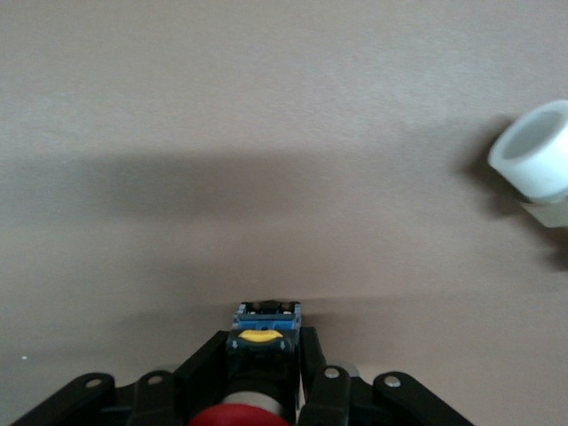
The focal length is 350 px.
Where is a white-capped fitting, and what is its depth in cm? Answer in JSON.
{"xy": [529, 154], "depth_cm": 13.7}
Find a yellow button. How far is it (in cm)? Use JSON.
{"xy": [257, 336], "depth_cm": 13.6}
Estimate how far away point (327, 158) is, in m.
0.162
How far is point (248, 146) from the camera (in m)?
0.161
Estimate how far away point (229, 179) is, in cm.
16.4
